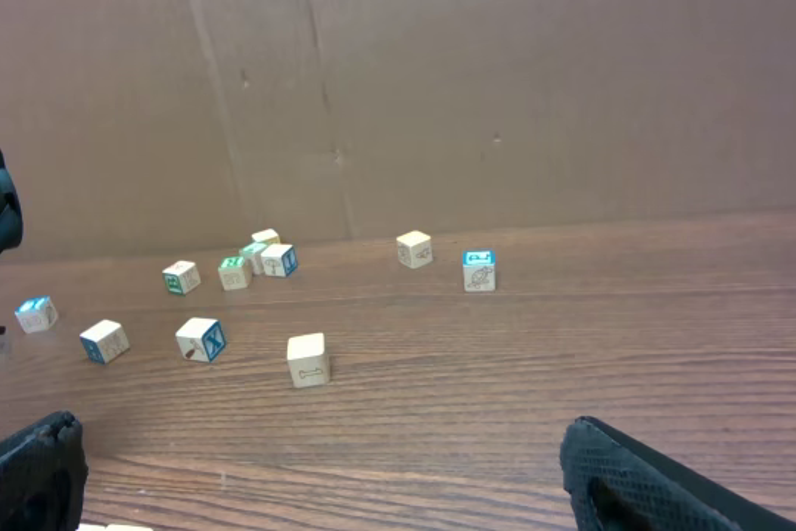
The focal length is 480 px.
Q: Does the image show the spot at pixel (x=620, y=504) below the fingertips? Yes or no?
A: yes
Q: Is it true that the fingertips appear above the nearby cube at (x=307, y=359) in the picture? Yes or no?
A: no
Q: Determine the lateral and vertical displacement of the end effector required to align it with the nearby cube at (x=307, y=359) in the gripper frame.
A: left by 24 millimeters, down by 160 millimeters
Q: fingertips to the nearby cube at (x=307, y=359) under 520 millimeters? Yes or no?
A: yes
